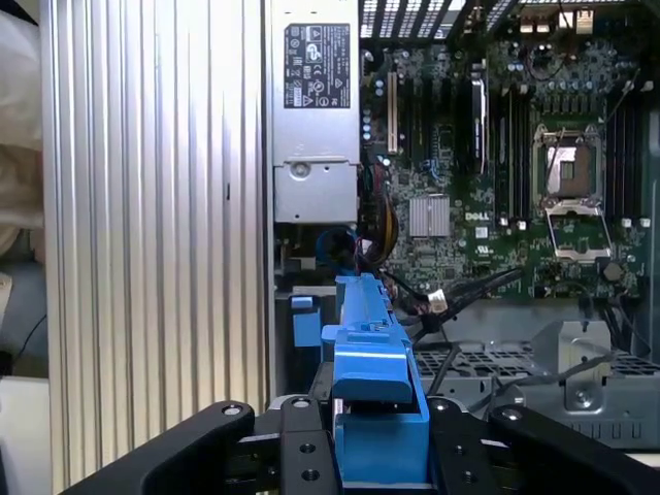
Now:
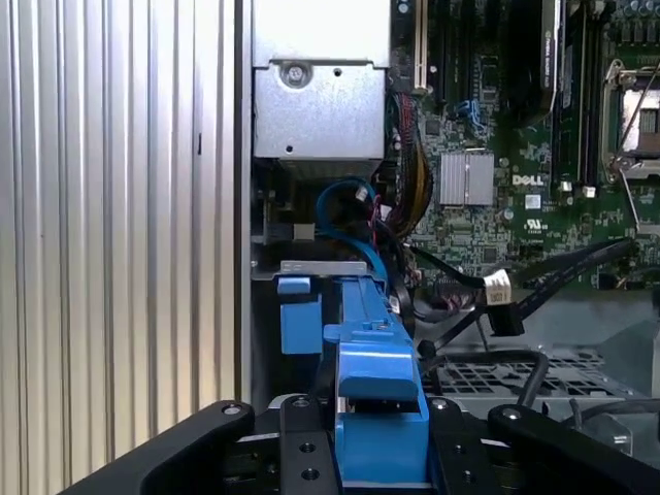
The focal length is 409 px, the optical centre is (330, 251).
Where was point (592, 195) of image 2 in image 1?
[523, 228]
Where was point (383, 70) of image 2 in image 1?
[355, 165]
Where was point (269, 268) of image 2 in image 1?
[285, 291]
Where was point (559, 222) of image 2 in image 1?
[502, 247]
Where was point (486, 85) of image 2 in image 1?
[443, 145]
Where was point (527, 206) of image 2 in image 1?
[477, 236]
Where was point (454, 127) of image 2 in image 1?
[420, 178]
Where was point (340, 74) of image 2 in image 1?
[328, 169]
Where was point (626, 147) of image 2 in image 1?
[550, 190]
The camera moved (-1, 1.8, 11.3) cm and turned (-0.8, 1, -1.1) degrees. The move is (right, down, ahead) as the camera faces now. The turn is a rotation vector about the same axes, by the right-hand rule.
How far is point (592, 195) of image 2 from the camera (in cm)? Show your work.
In image 1: (523, 228)
Lens distortion: small
Without the rotation = (523, 228) rotated by (0.8, -1, 1.1) degrees = (515, 226)
Parallax in x = 515 − 592 = -77 px
Pixels from centre = 515 − 330 = 185 px
Depth = (focal length × move right − pixels from centre × move ahead) ÷ parallax = (409 × (-1) − 185 × 11.3) ÷ (-77) = (-409 − 2090.5) ÷ (-77) = -2499.5 ÷ (-77) = 32.5 cm
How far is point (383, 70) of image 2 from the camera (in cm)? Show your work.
In image 1: (355, 165)
Lens distortion: small
Without the rotation = (355, 165) rotated by (0.8, -1, 1.1) degrees = (350, 160)
Parallax in y = 160 − 70 = 90 px
Pixels from centre = 160 − 251 = -91 px
Depth = (focal length × move down − pixels from centre × move ahead) ÷ parallax = (409 × 1.8 − (-91) × 11.3) ÷ 90 = (736.2 − (-1028.3)) ÷ 90 = 1764.5 ÷ 90 = 19.6 cm
